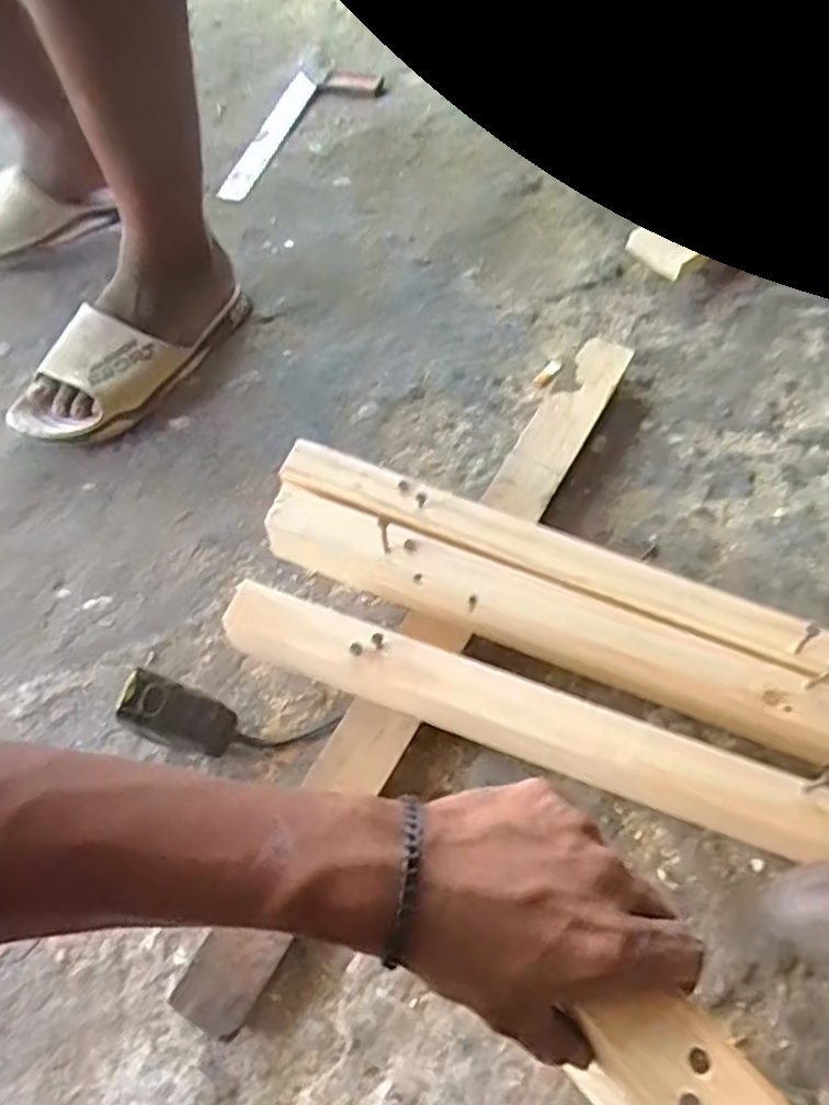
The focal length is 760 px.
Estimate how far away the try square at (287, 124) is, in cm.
104.3
